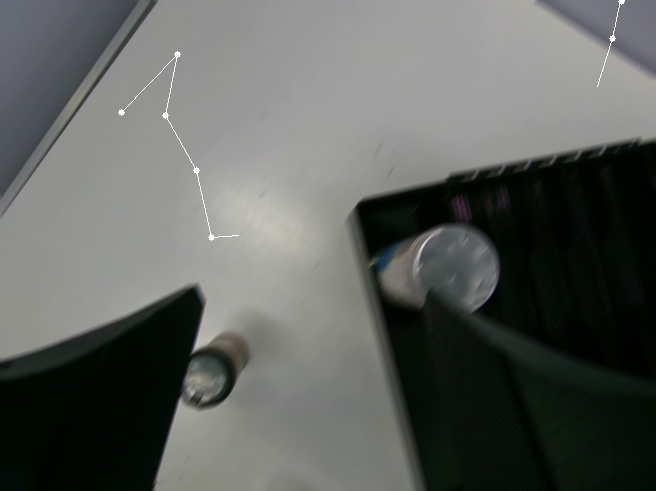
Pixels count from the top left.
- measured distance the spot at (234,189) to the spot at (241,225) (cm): 3.8
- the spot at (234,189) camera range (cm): 39.9
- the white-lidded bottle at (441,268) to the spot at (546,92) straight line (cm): 31.2
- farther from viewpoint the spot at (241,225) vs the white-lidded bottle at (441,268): spot at (241,225)
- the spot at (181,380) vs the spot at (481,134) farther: spot at (481,134)
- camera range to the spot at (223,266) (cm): 39.1
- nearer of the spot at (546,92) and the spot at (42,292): spot at (42,292)
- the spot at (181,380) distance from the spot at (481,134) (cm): 40.1
